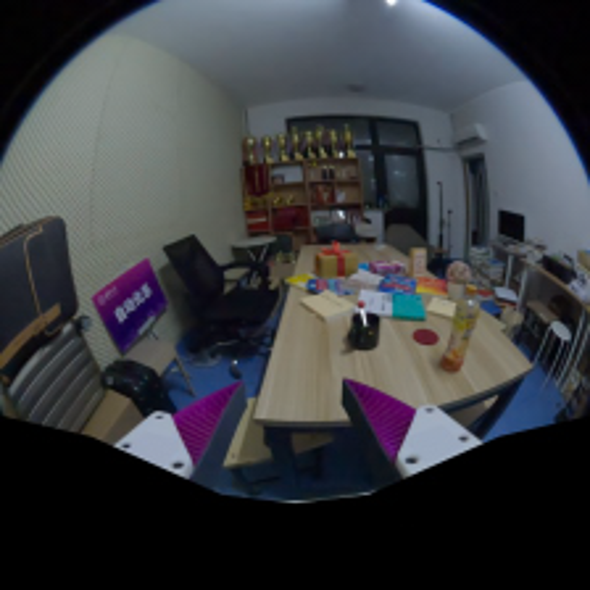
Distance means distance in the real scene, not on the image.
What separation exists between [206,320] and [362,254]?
49.79 inches

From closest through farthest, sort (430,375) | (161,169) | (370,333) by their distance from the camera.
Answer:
(430,375) → (370,333) → (161,169)

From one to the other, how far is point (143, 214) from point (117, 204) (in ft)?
0.967

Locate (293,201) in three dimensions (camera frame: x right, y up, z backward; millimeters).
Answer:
(-21, 1453, -3431)

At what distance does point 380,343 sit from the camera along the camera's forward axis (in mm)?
644

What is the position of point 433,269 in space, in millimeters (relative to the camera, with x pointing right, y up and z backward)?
(2396, 415, -3468)

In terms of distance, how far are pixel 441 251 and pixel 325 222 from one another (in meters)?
2.081

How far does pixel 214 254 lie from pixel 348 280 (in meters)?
1.942

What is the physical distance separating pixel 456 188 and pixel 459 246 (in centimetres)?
114.8

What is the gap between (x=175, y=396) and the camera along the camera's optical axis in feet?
4.651

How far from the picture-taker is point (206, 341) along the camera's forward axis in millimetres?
1900

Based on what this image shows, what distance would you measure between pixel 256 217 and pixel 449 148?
3832 mm

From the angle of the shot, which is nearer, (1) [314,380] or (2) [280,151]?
(1) [314,380]

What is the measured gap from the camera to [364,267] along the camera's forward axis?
1312 millimetres

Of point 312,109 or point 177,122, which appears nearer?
point 177,122

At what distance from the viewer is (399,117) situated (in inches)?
109.84

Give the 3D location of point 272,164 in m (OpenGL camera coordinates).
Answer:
(-0.354, 2.040, -3.223)

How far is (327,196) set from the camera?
3279 millimetres

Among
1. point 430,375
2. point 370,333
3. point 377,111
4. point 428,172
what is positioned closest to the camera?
point 430,375

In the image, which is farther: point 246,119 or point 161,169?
point 246,119

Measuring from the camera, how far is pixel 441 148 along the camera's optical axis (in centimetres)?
289.0

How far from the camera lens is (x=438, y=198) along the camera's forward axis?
3310mm

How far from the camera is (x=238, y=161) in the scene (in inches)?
120.66
